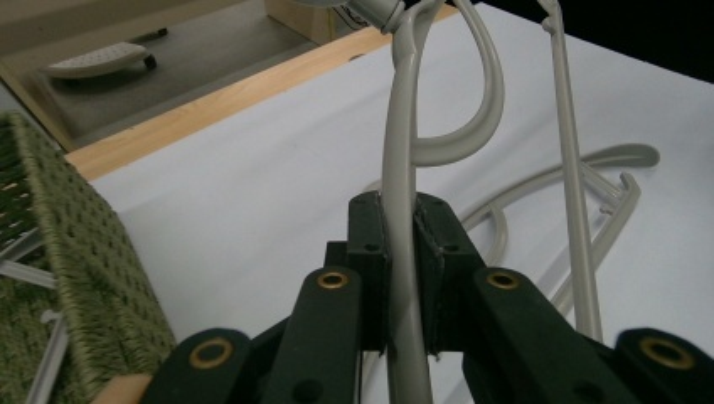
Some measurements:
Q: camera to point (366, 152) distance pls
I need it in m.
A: 0.385
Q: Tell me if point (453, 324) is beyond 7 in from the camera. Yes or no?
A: No
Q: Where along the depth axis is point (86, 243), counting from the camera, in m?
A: 0.210
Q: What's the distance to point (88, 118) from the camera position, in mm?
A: 1443
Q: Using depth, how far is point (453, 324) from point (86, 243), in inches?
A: 8.8
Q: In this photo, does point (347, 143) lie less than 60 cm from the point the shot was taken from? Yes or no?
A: Yes
